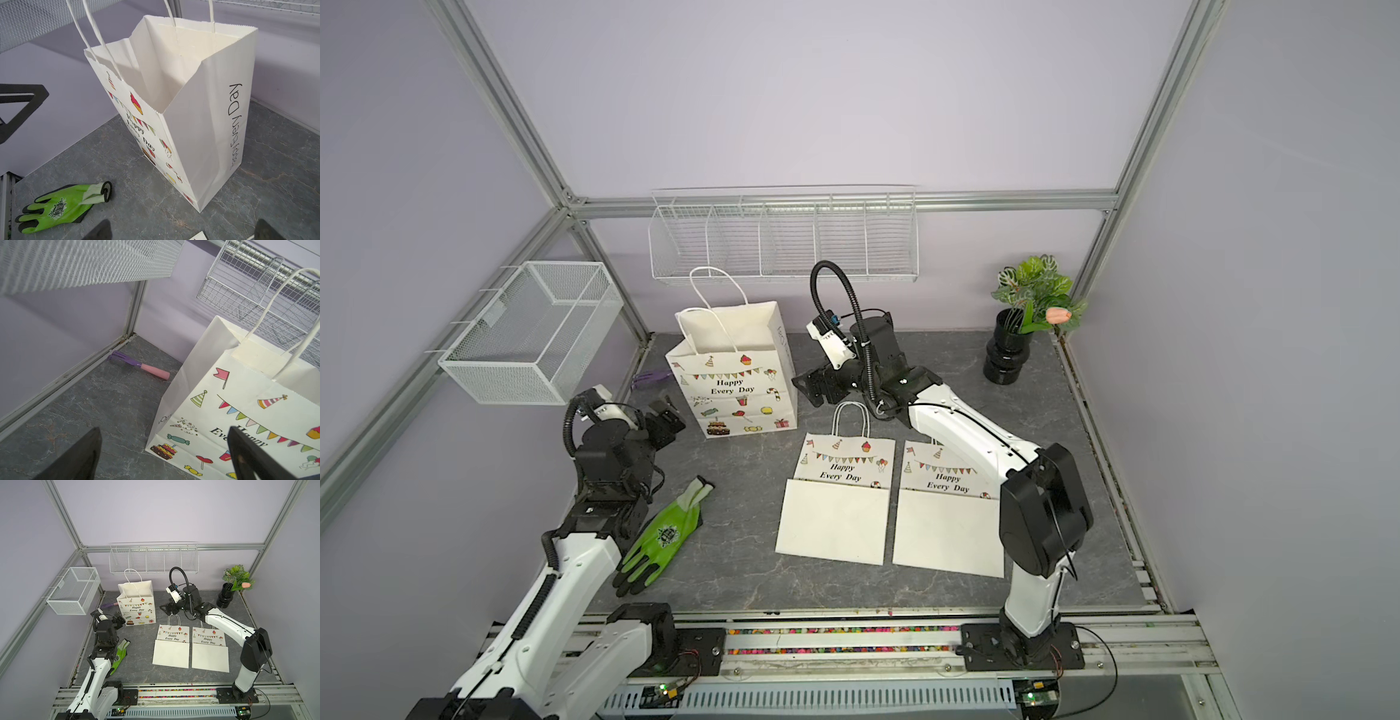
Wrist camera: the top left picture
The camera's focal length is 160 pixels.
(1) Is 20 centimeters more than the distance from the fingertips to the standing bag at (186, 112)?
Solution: yes
